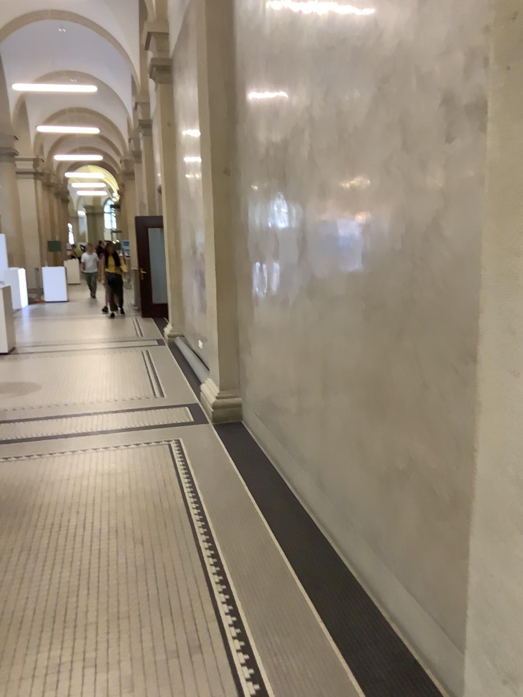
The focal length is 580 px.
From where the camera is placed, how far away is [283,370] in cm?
371

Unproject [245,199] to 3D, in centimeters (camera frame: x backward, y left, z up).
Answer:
(-452, 14, 115)

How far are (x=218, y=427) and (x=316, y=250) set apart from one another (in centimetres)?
238

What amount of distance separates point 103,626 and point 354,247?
1.92m

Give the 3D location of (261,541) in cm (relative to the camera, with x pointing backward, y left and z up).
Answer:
(-305, 1, -103)

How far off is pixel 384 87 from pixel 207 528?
2.35 m

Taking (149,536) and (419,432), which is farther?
(149,536)

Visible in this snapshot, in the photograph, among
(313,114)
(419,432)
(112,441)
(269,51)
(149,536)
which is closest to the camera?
(419,432)

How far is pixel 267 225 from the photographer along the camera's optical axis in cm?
383

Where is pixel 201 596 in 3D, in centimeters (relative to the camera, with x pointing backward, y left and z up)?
(-258, 27, -112)

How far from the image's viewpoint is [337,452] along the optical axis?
114 inches

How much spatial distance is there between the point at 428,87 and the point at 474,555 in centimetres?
142

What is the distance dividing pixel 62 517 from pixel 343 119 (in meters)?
2.63

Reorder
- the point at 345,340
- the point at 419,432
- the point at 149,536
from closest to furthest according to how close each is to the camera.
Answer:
1. the point at 419,432
2. the point at 345,340
3. the point at 149,536

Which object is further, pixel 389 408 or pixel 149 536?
pixel 149 536

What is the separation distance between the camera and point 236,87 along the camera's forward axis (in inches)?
179

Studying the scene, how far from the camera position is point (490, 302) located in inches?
52.6

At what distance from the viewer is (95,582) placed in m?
2.71

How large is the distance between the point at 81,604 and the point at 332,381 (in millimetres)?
1538

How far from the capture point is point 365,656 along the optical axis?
7.19 ft

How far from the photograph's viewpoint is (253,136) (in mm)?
4074

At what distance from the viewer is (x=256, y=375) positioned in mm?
4477

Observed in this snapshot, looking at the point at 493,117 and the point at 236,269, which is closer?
the point at 493,117
